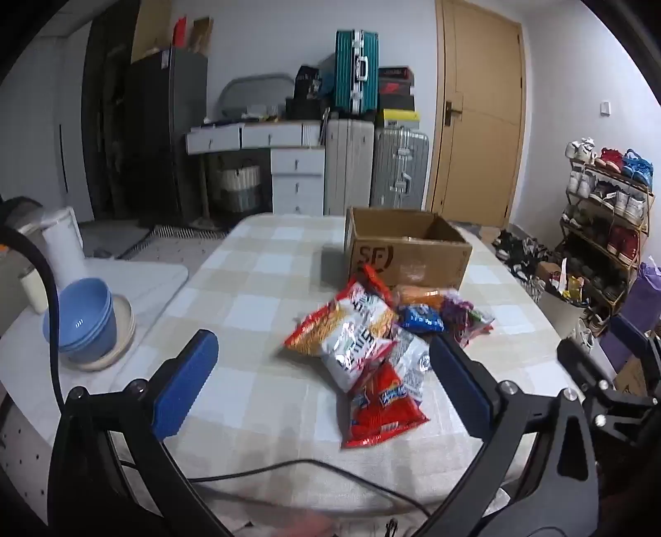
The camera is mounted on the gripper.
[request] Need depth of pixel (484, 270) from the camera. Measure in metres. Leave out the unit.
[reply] 0.61
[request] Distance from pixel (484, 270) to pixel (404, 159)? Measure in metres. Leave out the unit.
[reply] 1.56
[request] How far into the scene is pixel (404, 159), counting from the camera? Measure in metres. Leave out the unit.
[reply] 1.90
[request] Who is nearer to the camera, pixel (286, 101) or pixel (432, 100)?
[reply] pixel (286, 101)
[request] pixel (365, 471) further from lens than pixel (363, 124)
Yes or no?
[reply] No.
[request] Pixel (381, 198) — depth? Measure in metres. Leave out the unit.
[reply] 2.07
